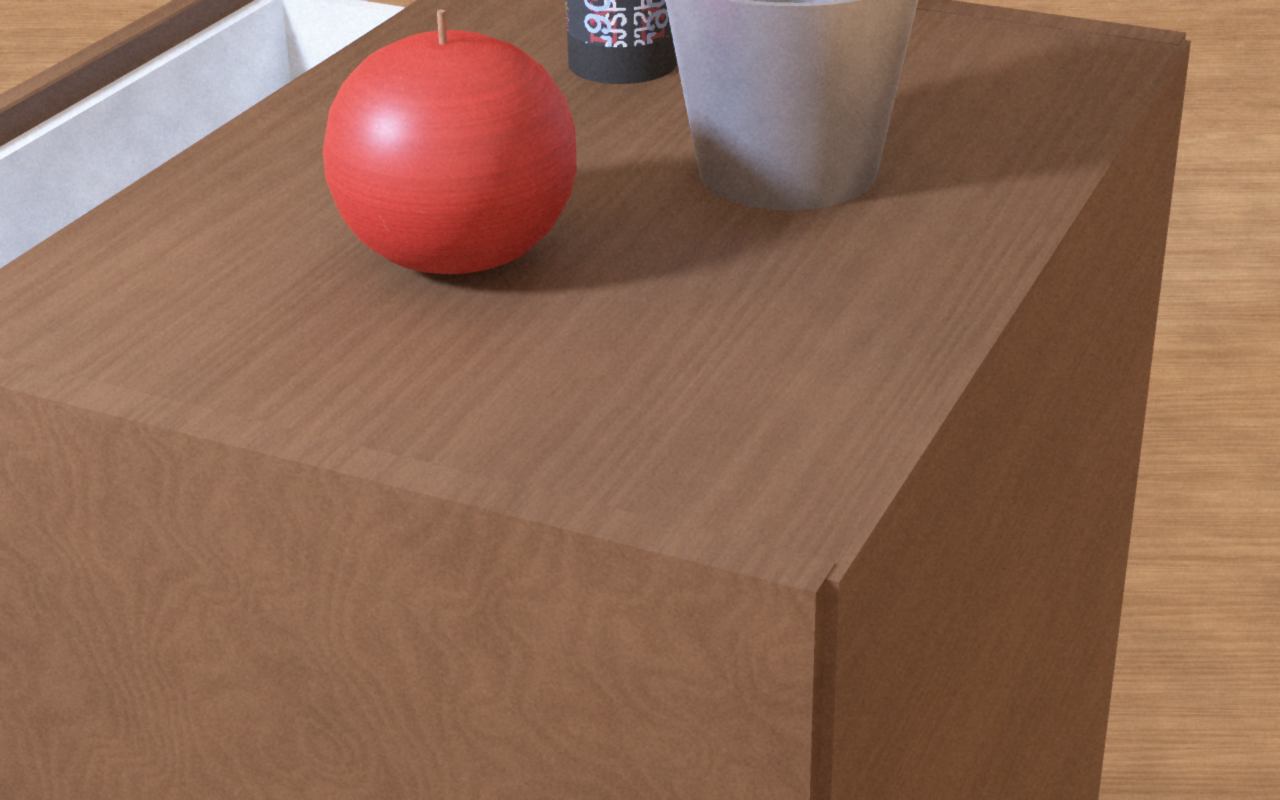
From where this photo was taken, how far away is point (308, 105)? (Unit: centimetres) 78.9 cm
I need to know which of point (1094, 772) and point (566, 756) is farther from the camera. point (1094, 772)
Quick one: depth of point (1011, 4)? (Unit: centimetres) 222.1 cm
